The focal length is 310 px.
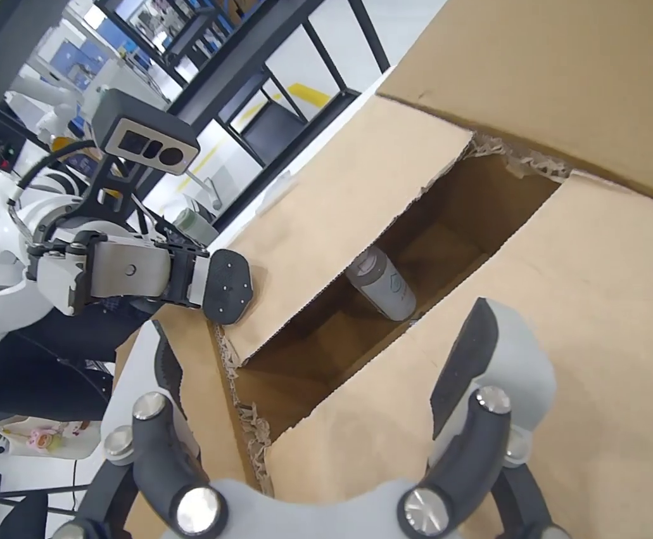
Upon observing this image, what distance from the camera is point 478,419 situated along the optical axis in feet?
0.211

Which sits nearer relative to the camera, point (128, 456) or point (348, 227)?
point (128, 456)

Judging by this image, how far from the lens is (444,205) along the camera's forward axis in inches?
12.16

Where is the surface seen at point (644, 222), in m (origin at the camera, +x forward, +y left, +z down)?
(0.116, -0.130, -0.019)

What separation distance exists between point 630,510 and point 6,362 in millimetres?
979

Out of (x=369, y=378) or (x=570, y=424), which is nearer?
(x=570, y=424)

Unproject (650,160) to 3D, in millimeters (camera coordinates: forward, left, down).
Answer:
(120, -137, -47)

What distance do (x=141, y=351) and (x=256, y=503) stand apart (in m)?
0.058

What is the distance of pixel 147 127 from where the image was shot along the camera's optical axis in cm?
21.7

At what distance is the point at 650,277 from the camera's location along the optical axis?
0.355 ft

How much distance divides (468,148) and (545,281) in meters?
0.107

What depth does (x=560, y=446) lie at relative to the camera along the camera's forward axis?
4.09 inches

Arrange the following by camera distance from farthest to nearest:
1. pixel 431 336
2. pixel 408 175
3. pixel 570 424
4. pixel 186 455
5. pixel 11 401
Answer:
pixel 11 401 > pixel 408 175 > pixel 431 336 > pixel 570 424 > pixel 186 455

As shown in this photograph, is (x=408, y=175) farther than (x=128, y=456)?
Yes

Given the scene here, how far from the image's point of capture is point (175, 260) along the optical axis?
24.5 centimetres

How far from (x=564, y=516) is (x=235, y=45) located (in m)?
1.063

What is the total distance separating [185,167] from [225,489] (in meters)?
0.252

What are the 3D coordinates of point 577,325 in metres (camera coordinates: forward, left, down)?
(0.116, -0.100, 0.023)

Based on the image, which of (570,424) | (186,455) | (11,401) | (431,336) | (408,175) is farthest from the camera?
(11,401)

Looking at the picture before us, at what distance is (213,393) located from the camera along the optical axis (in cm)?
20.3

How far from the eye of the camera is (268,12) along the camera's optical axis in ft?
2.708

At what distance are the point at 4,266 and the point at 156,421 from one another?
1.089 feet

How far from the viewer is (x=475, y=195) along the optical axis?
9.64 inches
